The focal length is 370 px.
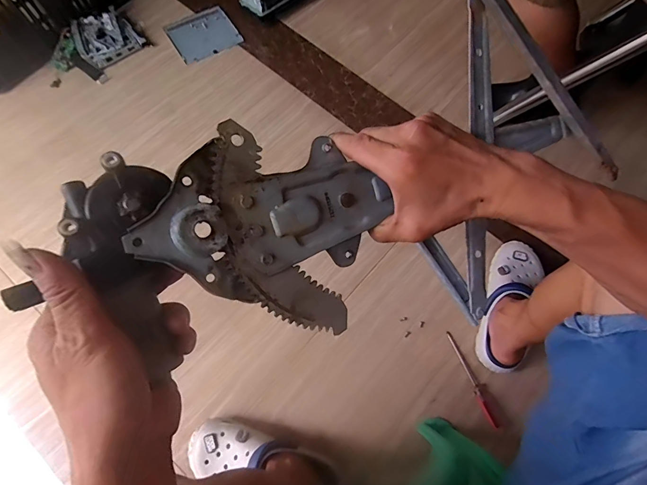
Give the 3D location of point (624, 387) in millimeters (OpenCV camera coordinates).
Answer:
(279, 135, 331)

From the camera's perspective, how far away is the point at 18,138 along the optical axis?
958 millimetres

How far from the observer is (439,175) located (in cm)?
27.0

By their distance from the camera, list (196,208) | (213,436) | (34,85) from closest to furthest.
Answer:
(196,208), (213,436), (34,85)

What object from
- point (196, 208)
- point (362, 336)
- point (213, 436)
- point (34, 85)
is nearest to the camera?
point (196, 208)

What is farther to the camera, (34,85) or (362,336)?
(34,85)

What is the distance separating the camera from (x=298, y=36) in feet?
3.543

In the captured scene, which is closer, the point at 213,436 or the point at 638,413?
the point at 638,413

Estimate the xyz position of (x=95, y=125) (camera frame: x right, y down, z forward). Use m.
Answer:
(-0.574, -0.295, 0.956)

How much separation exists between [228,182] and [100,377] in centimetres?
13.9

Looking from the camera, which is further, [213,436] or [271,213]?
[213,436]

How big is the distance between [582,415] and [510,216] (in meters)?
0.250

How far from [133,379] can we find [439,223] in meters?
0.236

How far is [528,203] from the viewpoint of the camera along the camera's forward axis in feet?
0.896

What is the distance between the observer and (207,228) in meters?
0.244

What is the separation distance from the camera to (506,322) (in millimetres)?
663

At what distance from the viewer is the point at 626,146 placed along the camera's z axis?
3.671 feet

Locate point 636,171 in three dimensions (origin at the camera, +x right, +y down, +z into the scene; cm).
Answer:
(101.6, -23.2, 115.9)

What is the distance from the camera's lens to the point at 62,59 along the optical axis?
3.372 ft

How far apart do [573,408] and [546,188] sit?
0.262 m

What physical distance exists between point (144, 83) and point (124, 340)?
3.253ft

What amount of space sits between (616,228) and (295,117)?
82.3 cm

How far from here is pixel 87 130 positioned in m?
0.952
